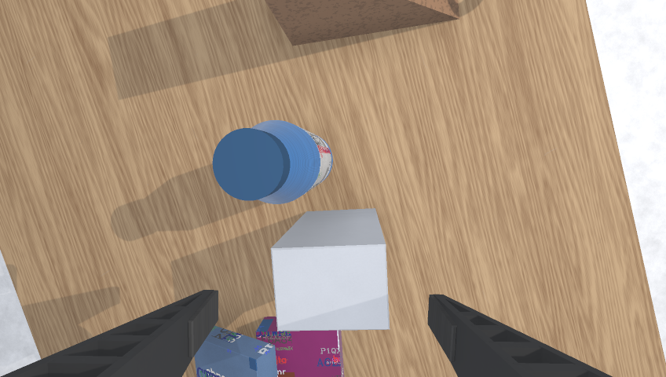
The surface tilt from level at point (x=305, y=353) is 0°.
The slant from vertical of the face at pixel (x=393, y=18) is 0°.
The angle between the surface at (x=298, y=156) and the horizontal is 71°.
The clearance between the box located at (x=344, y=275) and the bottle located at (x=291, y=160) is 21 millimetres.
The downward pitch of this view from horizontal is 83°.
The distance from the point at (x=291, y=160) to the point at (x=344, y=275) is 64 millimetres.
